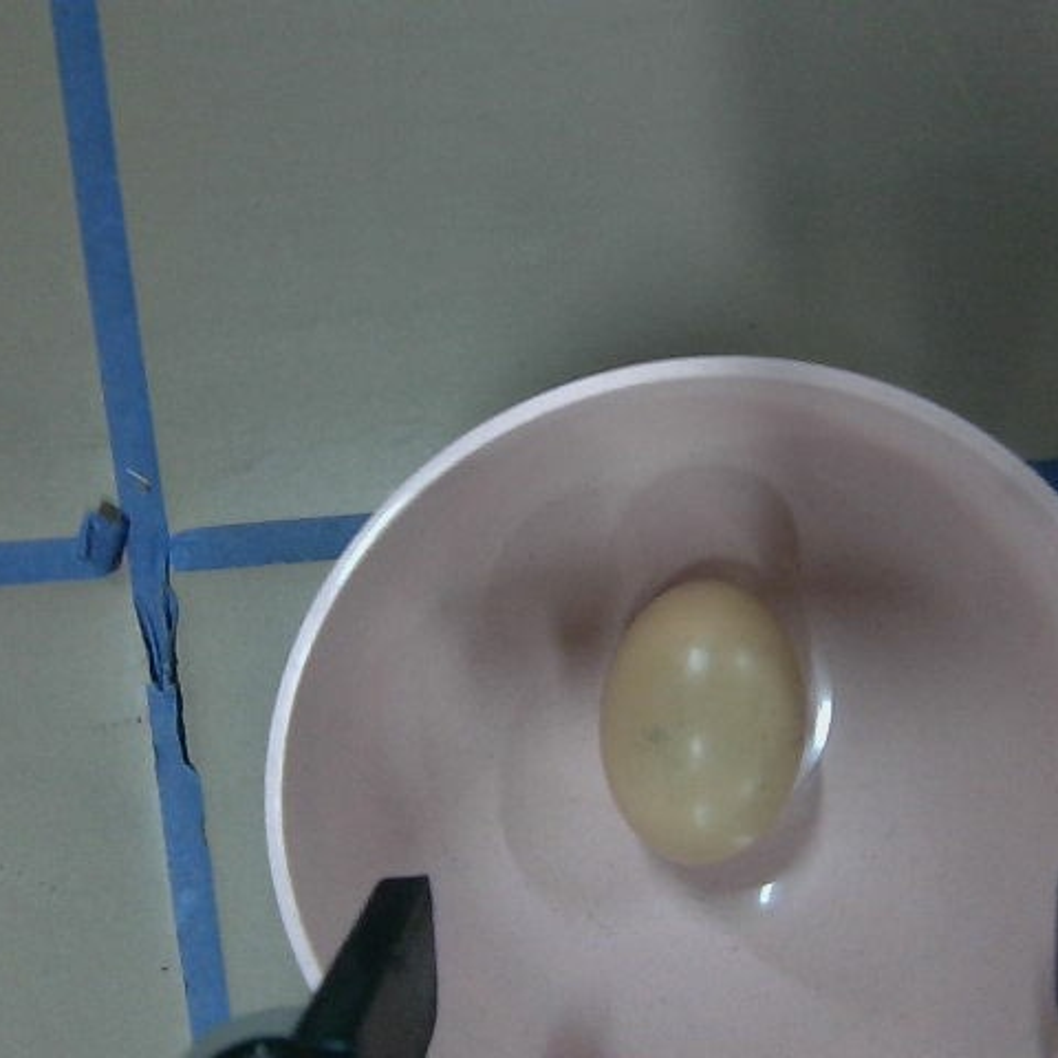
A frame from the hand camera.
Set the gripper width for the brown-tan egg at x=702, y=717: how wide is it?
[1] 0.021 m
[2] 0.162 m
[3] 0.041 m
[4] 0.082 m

3

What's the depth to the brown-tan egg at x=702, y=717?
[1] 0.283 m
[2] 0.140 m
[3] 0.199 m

3

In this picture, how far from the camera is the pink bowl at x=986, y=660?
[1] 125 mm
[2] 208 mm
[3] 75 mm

2

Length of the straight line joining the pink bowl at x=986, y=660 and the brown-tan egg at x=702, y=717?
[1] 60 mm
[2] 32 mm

1

